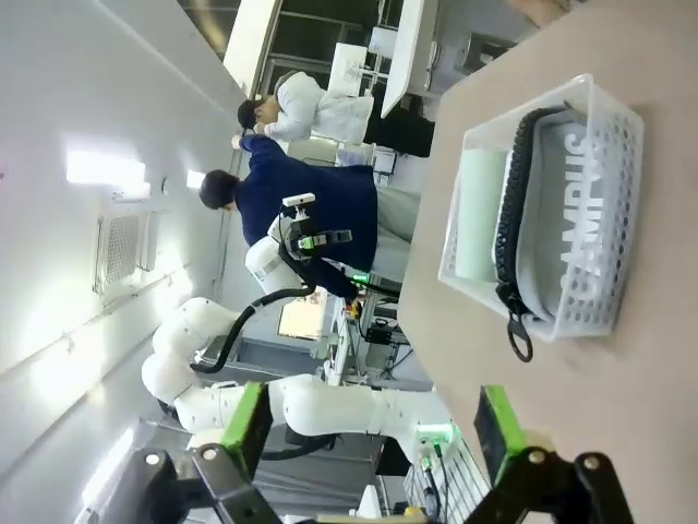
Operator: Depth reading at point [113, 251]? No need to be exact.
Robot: About 258 centimetres.
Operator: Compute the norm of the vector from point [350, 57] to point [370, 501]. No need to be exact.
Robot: About 452 centimetres.
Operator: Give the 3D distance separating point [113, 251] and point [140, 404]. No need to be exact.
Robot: About 162 centimetres.
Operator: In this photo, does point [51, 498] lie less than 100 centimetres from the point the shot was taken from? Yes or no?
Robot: No.
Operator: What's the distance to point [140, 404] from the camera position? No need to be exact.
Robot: About 330 centimetres.
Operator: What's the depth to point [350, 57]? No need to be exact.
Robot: About 422 centimetres.
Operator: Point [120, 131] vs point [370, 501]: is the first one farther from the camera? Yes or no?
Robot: Yes.
